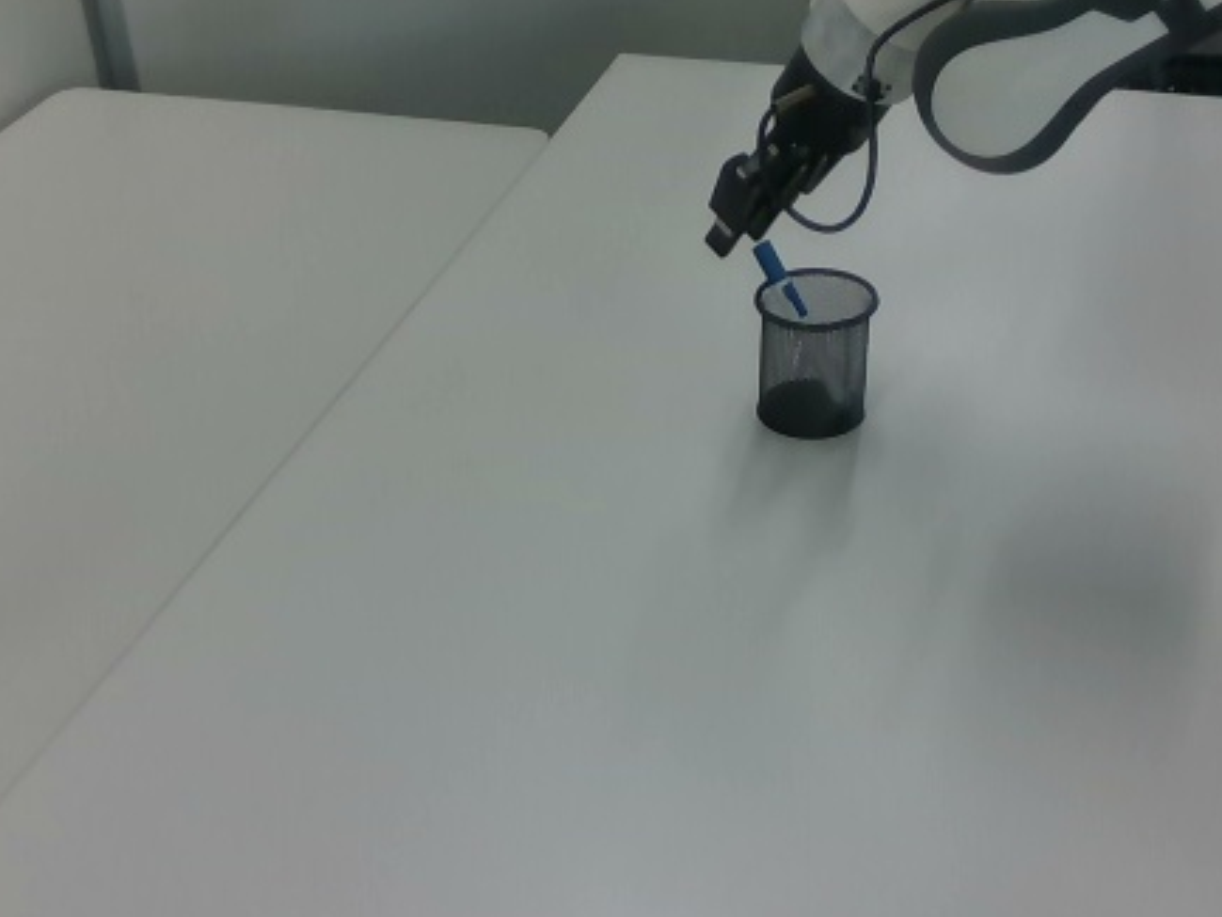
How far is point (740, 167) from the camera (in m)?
1.184
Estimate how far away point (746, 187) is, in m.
1.184
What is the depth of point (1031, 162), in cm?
101.4
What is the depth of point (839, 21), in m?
1.105
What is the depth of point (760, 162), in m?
1.188
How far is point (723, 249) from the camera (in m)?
1.277
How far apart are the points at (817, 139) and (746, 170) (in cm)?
5.1
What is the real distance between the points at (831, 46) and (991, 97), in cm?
16.3
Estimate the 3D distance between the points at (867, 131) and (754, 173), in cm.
8.1
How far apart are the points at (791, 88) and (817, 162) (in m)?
0.077
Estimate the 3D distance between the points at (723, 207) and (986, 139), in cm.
26.0
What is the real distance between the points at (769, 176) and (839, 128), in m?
0.069
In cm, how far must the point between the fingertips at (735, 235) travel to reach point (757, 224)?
2.0
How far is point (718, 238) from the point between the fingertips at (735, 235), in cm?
3.2
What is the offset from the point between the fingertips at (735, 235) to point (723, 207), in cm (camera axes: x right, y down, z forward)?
-1.7, -0.9, -6.8
